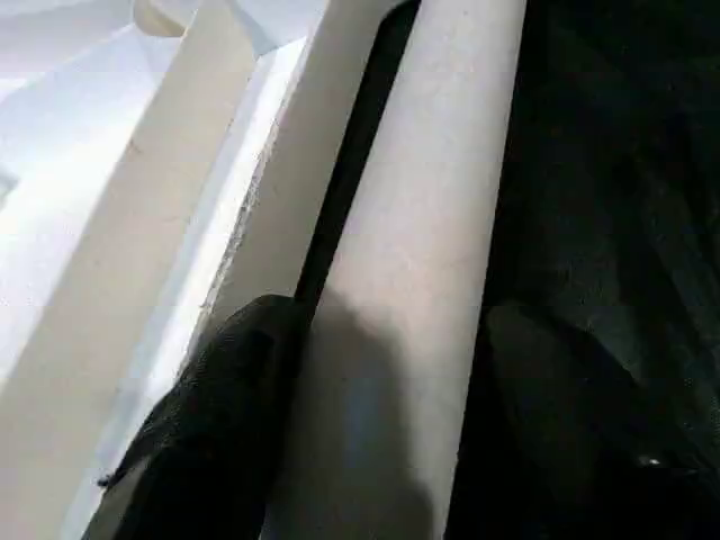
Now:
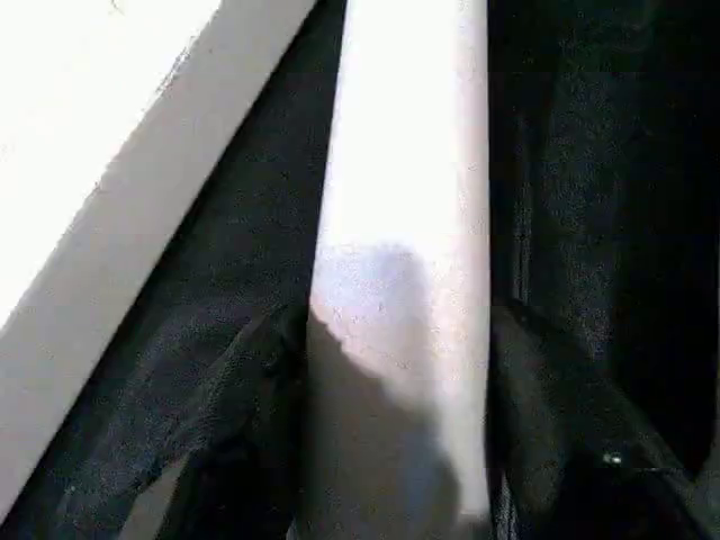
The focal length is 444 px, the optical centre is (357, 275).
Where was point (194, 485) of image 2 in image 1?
on the gripper
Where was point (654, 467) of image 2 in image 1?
on the gripper
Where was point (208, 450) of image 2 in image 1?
on the gripper
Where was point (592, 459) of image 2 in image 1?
on the gripper
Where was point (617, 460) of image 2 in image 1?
on the gripper
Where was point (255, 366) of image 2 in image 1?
on the gripper
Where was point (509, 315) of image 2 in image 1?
on the gripper
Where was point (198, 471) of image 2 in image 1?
on the gripper
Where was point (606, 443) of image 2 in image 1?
on the gripper
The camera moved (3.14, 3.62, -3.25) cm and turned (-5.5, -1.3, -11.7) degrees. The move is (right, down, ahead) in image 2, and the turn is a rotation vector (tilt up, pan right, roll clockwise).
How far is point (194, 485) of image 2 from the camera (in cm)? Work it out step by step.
Match in image 1: it moves with the camera, so can't triangulate
Depth by eye ≈ 6.1 cm
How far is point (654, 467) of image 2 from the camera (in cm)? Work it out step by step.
Match in image 1: it moves with the camera, so can't triangulate
Depth by eye ≈ 5.9 cm
